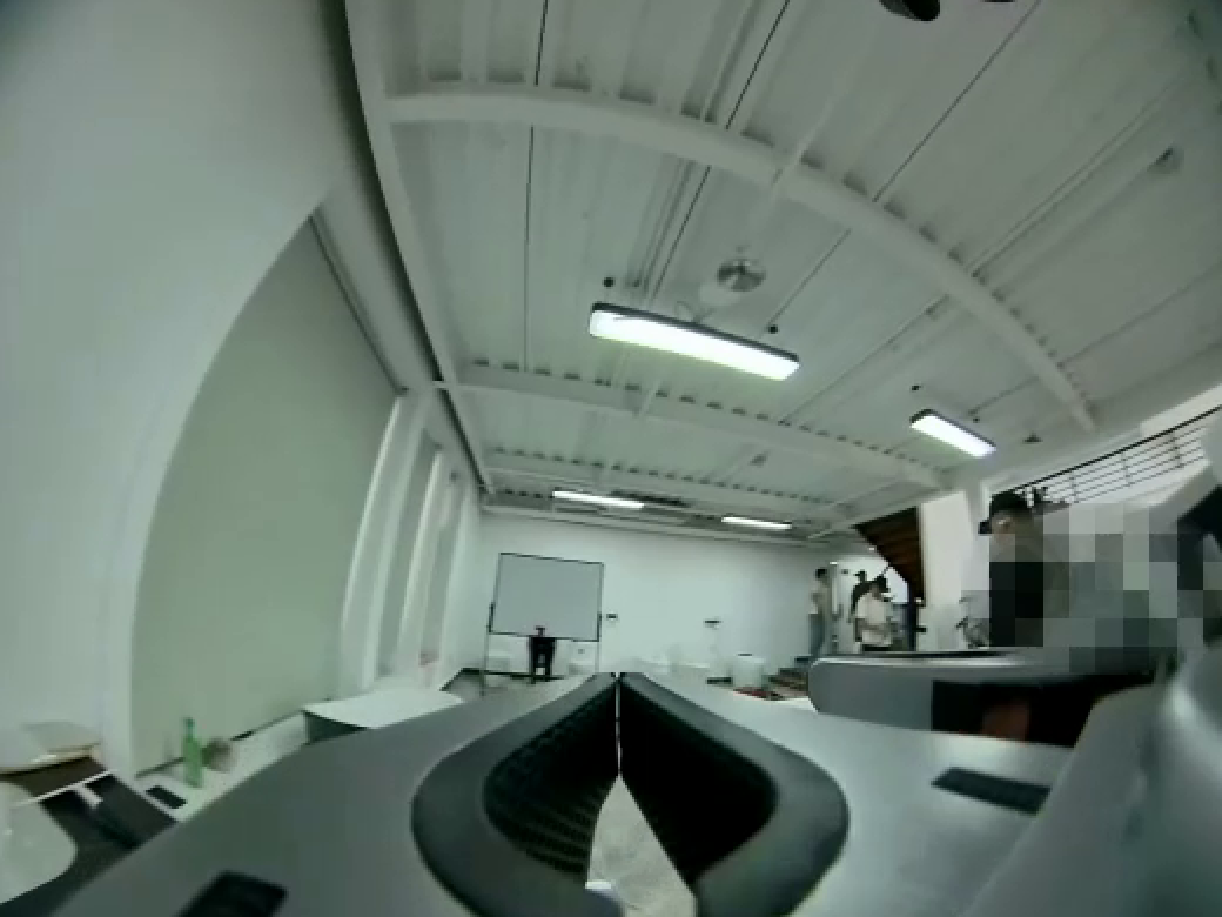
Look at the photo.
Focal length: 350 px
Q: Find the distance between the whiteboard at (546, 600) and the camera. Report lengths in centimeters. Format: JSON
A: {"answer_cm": 382}
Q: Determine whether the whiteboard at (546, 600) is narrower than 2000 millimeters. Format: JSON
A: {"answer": true}
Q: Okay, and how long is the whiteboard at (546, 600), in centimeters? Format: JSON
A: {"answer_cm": 119}
